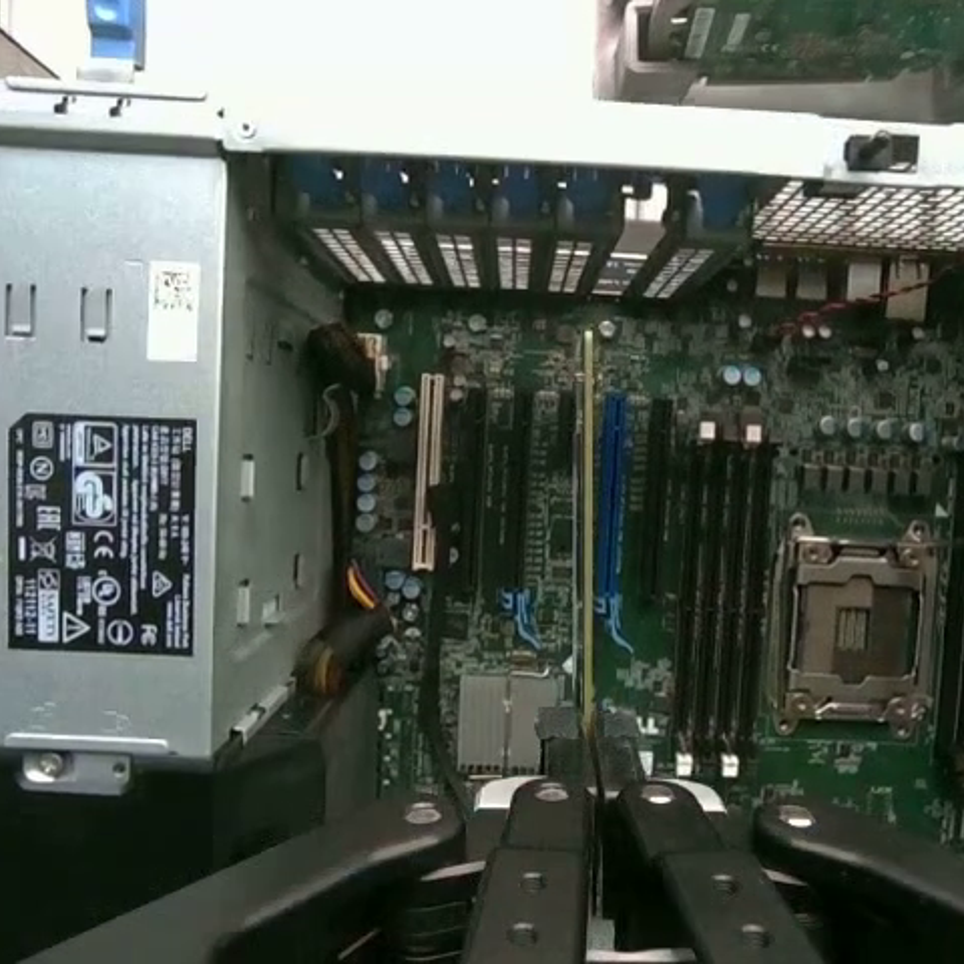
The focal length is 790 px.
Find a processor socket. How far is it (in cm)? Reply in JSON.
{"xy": [858, 597], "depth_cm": 36.3}
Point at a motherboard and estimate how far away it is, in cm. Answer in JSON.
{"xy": [742, 517], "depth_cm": 36.1}
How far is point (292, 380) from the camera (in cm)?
28.3
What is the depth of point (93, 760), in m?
0.217
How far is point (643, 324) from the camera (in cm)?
35.9
